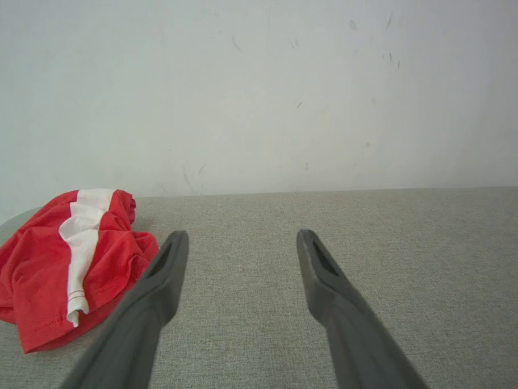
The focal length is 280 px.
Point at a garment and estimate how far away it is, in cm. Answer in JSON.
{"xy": [74, 257], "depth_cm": 25.8}
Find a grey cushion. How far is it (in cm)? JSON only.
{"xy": [480, 266], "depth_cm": 30.4}
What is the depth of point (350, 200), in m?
0.45
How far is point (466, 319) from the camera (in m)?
0.25
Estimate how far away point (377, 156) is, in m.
0.61
